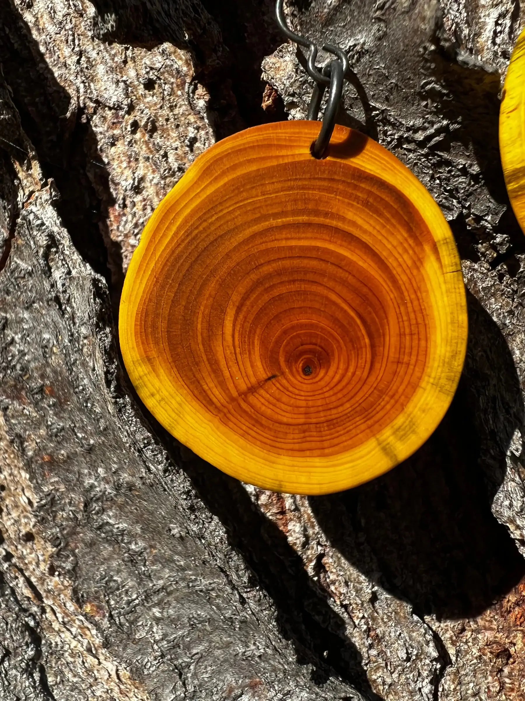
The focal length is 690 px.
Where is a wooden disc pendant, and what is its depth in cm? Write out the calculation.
Location: (296, 309)
Opposite edges: (276, 124), (316, 491)
Size in pixels = √((316 − 276)² + (491 − 124)²) = 369 px
Physical size ≈ 3.5 cm
Depth = focal length × physical size ÷ size in pixels = 690 × 3.5 ÷ 369 = 6.5 cm
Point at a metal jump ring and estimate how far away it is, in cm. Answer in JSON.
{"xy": [330, 108], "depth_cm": 6.4}
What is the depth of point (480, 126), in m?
0.070
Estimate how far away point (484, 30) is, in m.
0.067
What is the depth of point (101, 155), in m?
0.085
